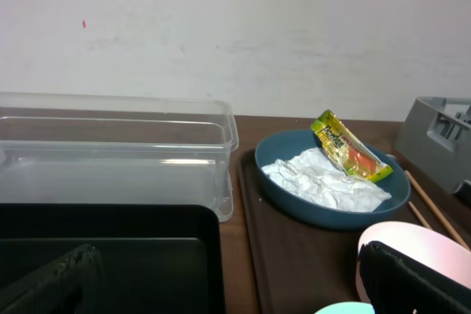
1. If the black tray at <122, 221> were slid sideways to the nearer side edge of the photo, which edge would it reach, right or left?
left
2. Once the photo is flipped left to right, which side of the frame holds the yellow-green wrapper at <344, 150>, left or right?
left
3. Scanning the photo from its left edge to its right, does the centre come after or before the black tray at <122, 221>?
after
